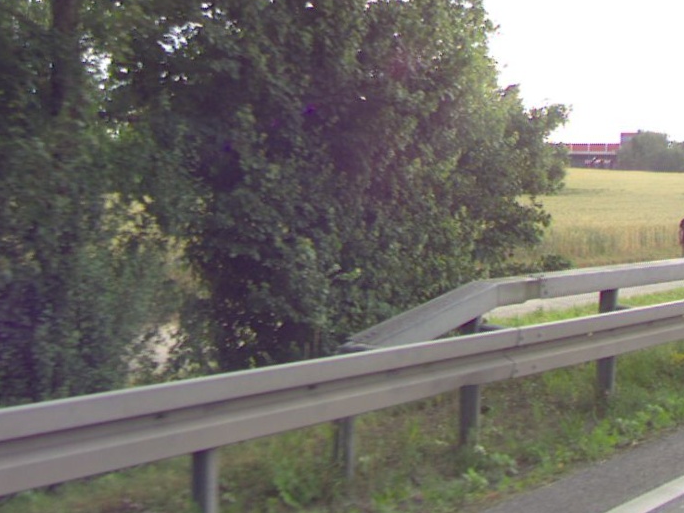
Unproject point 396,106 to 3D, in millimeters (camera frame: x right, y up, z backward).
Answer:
(433, 1190, -8372)

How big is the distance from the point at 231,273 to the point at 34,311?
3287mm

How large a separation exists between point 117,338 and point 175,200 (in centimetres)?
792

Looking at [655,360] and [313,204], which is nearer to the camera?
[313,204]

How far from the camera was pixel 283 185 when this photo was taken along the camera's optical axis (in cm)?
782

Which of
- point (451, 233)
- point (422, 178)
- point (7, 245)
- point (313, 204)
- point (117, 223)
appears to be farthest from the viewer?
point (451, 233)

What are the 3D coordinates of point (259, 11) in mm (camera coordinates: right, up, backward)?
(-598, 1735, -7280)

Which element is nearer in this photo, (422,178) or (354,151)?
(354,151)

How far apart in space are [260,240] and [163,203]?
4.72ft

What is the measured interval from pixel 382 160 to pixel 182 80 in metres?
1.87

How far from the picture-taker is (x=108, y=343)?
1398 centimetres

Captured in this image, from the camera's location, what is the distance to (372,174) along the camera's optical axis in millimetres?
8513

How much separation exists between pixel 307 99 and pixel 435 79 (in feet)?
5.23

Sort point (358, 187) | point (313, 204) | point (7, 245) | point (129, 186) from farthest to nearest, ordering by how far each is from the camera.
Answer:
point (358, 187)
point (313, 204)
point (129, 186)
point (7, 245)

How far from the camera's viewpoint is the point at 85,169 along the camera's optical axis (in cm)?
666

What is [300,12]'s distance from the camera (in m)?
8.24

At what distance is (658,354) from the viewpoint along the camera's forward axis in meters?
9.20

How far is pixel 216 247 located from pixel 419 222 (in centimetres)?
269

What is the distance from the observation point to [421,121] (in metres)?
9.39

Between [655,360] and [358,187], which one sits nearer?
[358,187]

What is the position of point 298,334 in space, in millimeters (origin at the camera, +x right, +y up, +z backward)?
(-386, -645, -8773)

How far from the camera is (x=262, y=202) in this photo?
7.76 m

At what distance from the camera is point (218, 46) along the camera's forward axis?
736cm
